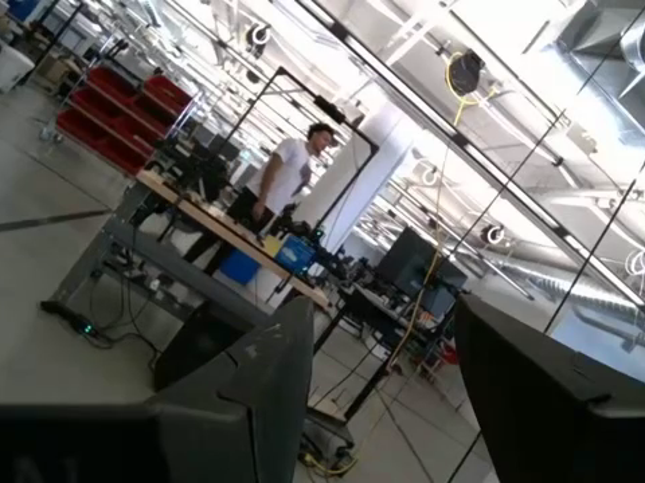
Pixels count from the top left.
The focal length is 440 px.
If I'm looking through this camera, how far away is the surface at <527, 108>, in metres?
3.539
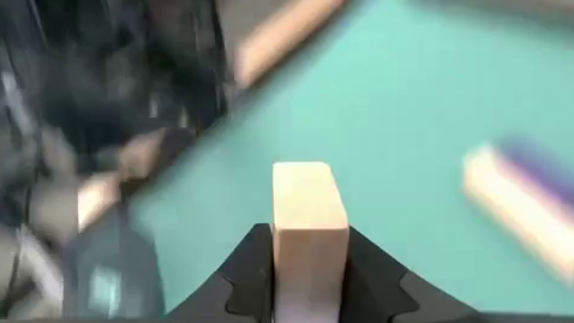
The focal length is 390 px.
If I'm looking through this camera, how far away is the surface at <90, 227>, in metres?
0.596
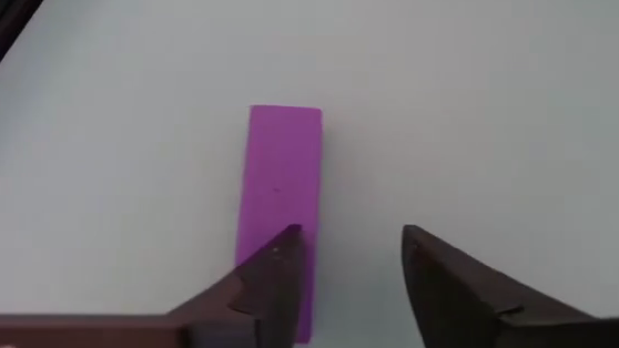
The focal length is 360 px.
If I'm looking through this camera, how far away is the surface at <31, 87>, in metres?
0.134
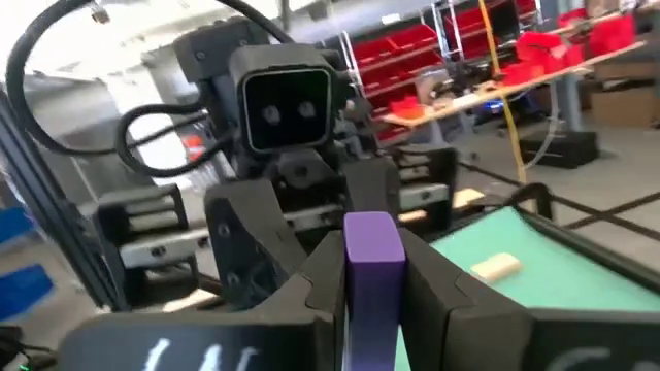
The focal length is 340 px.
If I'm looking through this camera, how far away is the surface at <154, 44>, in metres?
3.798
